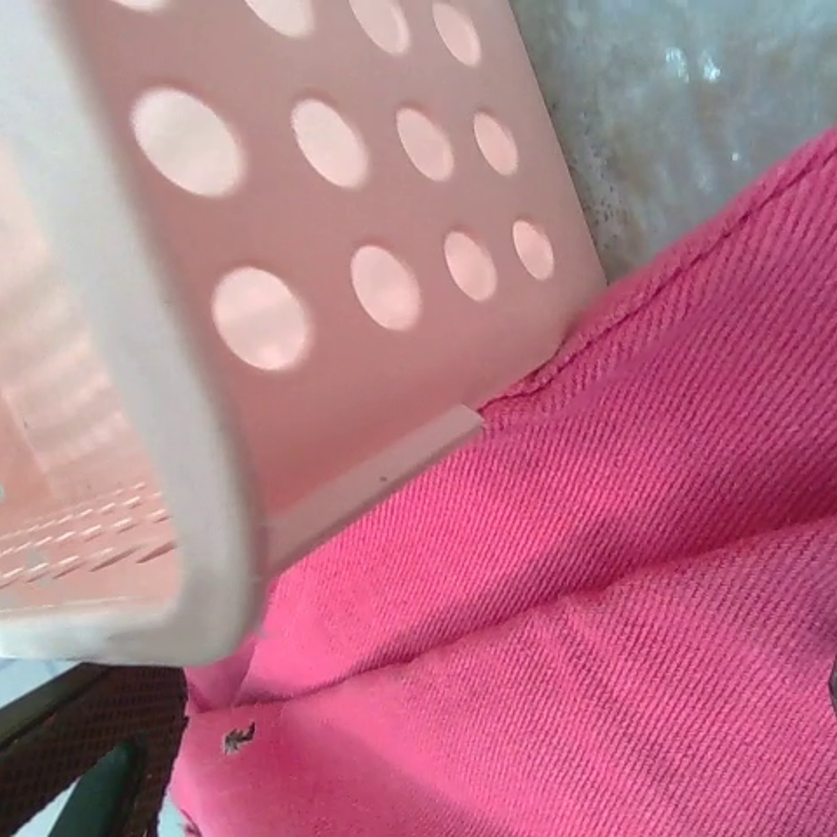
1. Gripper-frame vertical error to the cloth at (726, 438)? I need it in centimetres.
up by 2.1 cm
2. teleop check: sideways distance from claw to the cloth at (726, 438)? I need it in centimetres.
right by 3.5 cm
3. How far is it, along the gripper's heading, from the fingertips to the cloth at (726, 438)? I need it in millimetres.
27 mm
